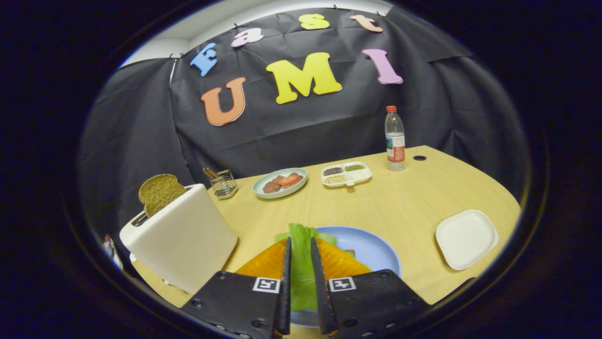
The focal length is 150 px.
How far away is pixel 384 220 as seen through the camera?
0.26 meters

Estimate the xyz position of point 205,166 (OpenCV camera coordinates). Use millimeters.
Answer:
(-674, -43, 859)

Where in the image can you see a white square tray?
(465, 237)

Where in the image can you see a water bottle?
(395, 139)

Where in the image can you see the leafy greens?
(301, 275)

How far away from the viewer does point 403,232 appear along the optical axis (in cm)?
20.9

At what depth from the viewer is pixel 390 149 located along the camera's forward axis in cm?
42.2

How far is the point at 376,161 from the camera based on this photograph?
537 millimetres

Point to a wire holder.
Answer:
(223, 183)

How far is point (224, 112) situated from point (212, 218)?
2.584 ft

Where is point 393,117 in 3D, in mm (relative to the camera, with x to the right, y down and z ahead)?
(267, -190, 374)

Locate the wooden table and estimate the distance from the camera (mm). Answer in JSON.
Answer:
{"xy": [404, 202], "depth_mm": 283}

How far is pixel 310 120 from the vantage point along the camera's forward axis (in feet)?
2.40

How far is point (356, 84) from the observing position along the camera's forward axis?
630 mm

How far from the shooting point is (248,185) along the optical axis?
0.64 meters

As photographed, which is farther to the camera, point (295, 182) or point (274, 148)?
point (274, 148)

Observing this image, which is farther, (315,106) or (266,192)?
(315,106)

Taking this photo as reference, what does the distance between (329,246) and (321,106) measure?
0.74 m

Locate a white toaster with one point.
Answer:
(183, 240)

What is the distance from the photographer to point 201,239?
0.17m

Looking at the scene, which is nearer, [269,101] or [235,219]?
[235,219]

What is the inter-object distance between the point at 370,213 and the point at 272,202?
0.29 meters

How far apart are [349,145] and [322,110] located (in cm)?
25.1
